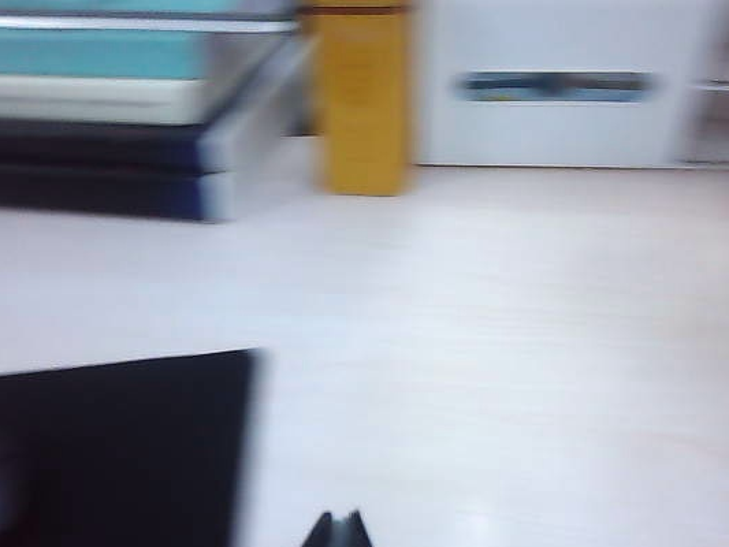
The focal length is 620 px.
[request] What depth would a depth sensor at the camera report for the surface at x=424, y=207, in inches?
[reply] 15.6 inches
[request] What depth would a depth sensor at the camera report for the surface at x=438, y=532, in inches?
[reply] 8.6 inches
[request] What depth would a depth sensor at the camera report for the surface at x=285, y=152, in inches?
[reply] 18.5 inches
